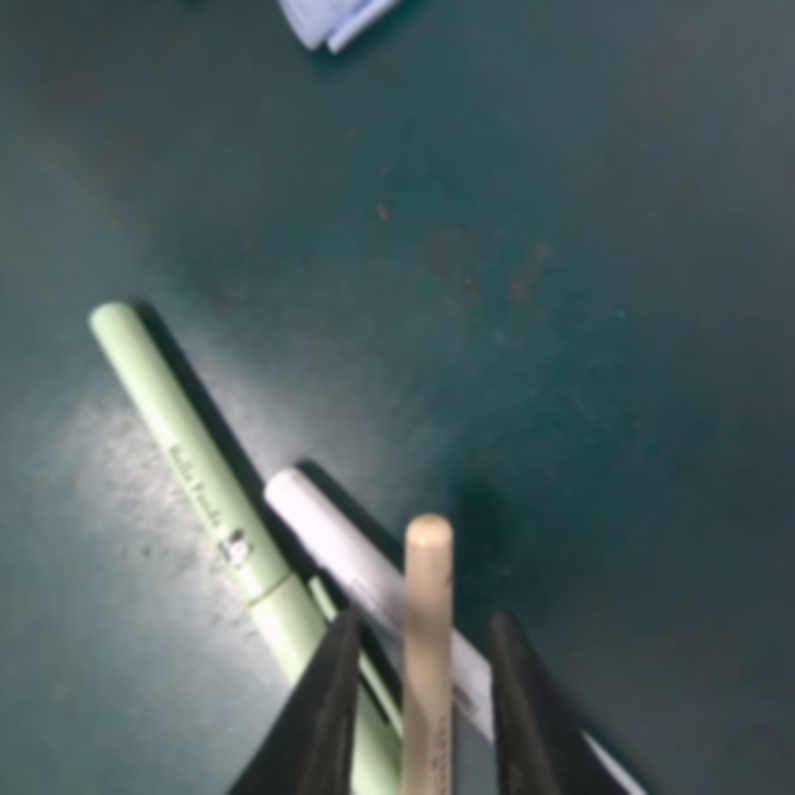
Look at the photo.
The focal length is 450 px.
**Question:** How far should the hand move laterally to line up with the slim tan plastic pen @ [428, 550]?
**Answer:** 2 mm right

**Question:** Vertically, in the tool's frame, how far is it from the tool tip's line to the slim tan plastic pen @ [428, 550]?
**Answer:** 15 mm up

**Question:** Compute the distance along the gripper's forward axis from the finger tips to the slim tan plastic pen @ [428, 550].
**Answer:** 8 mm

